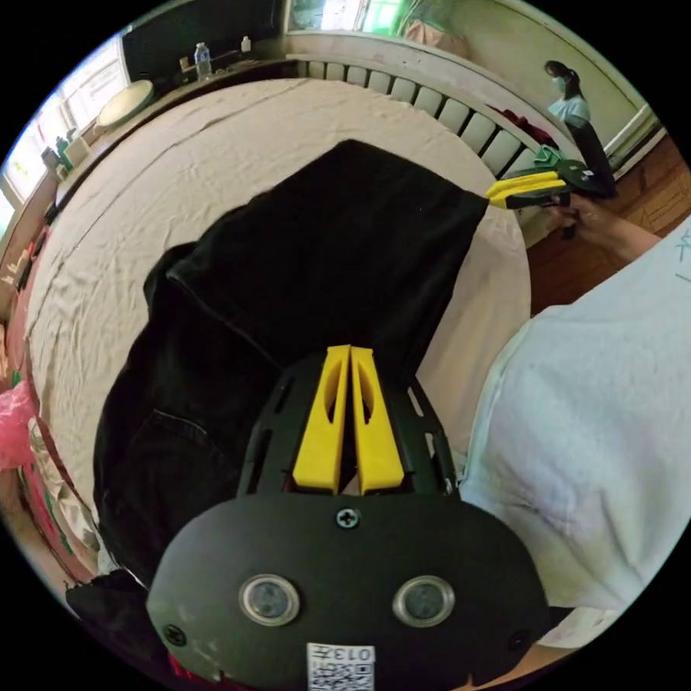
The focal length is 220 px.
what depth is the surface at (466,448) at 26.1 cm
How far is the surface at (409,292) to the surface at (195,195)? 42.3 cm
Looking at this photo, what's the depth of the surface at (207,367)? 21.0 cm
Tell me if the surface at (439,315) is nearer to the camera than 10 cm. no
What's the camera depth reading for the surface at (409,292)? 25.9 cm
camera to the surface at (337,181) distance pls 28.0 cm
